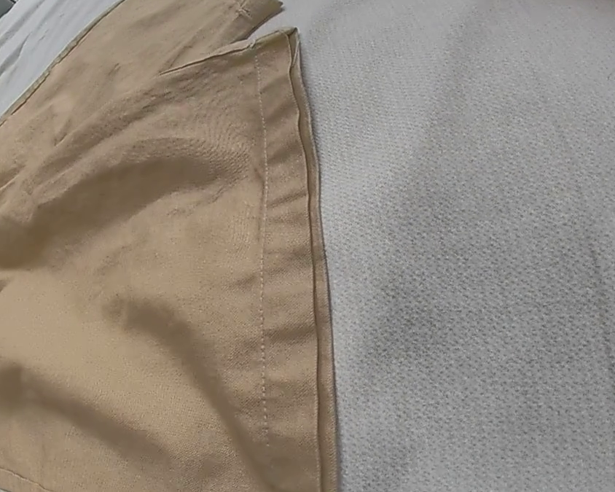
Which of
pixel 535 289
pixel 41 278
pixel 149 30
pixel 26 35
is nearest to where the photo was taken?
pixel 535 289

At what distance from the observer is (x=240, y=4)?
0.24 metres

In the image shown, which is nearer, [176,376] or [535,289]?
[535,289]

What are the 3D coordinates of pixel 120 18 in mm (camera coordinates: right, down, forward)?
(-184, -248, 345)

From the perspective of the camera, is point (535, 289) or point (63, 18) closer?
point (535, 289)

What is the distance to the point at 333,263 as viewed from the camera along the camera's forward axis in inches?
5.53

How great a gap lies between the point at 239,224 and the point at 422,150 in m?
0.08

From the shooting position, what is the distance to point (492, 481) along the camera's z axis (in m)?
0.09

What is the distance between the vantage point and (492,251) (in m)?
0.12

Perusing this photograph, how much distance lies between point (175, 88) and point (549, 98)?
18.0cm

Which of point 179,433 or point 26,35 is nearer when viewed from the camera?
point 179,433

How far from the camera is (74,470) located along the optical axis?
14.9cm

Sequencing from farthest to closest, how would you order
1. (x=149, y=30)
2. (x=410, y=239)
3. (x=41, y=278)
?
(x=149, y=30)
(x=41, y=278)
(x=410, y=239)

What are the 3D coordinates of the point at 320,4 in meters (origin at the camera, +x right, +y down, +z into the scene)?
(0.012, -0.143, 0.211)

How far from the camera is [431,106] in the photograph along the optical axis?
15.1 cm

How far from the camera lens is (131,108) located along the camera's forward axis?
20.4cm

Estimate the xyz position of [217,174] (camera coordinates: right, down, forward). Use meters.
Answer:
(-0.043, -0.036, 0.182)

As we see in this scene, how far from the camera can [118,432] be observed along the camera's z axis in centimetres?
14.8

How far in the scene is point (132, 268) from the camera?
0.19 metres

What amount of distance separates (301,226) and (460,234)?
0.194 ft

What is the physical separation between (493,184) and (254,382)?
0.360 ft

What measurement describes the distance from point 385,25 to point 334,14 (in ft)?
0.12

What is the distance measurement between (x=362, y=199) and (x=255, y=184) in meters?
0.05
